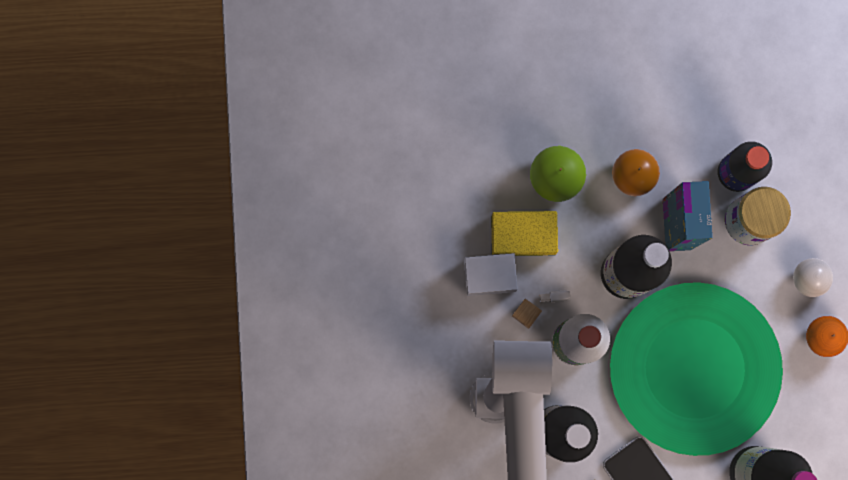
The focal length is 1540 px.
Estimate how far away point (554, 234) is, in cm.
223.8
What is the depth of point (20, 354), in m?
3.070
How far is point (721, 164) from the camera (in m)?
2.259
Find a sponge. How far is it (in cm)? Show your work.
Position in the image: (524, 233)
Edges: (491, 233), (557, 233)
Size in the image = 557 − 491 = 66 px
Actual size ≈ 9.6 cm
Depth = focal length × actual size / size in the image = 1540 × 9.6 / 66 = 224.0 cm
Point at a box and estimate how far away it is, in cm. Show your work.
Position in the image: (490, 274)
Edges: (465, 276), (515, 272)
Size in the image = √((515 − 465)² + (276 − 272)²) = 50 px
Actual size ≈ 7.2 cm
Depth = focal length × actual size / size in the image = 1540 × 7.2 / 50 = 221.8 cm
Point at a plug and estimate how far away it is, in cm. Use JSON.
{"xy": [555, 296], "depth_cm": 225.5}
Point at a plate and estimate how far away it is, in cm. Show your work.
Position in the image: (696, 369)
Edges: (610, 369), (782, 369)
Size in the image = 782 − 610 = 172 px
Actual size ≈ 25.1 cm
Depth = focal length × actual size / size in the image = 1540 × 25.1 / 172 = 224.7 cm
